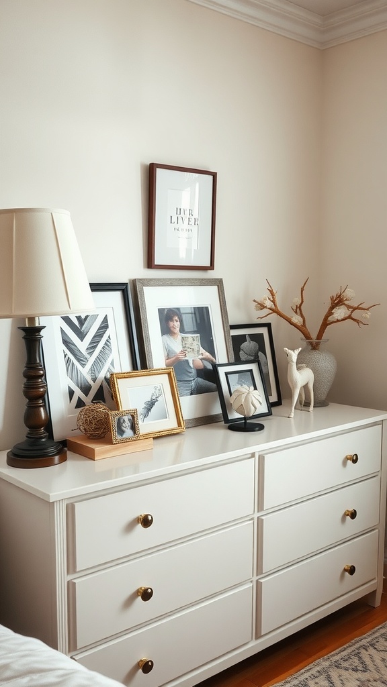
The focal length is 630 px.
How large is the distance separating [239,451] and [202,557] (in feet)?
1.12

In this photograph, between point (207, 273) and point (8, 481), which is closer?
point (8, 481)

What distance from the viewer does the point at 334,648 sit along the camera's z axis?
231cm

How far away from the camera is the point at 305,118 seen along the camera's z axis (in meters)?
2.95

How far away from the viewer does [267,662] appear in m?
2.22

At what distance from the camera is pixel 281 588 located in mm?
2195

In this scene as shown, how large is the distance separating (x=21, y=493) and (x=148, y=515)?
0.35m

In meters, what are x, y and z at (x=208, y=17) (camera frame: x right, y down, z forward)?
(0.06, -1.31, 2.52)

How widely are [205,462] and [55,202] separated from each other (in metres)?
0.99

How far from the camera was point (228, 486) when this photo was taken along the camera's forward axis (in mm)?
1990

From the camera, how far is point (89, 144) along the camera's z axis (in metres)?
2.17

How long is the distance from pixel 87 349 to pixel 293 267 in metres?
1.25

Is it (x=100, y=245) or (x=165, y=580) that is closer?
(x=165, y=580)

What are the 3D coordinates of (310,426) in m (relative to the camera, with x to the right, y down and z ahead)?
(0.43, 0.31, 2.34)

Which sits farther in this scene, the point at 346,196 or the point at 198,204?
the point at 346,196

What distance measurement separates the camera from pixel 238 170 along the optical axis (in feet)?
8.79

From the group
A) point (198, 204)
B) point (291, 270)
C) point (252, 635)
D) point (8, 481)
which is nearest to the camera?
point (8, 481)

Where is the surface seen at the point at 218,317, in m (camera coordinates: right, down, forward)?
(0.10, -0.10, 2.53)

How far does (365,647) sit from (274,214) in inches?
71.0

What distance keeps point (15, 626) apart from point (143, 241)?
1359 mm

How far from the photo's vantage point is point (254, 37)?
2697 mm

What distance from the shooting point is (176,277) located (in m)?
2.48

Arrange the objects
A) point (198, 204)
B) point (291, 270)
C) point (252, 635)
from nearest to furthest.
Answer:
1. point (252, 635)
2. point (198, 204)
3. point (291, 270)
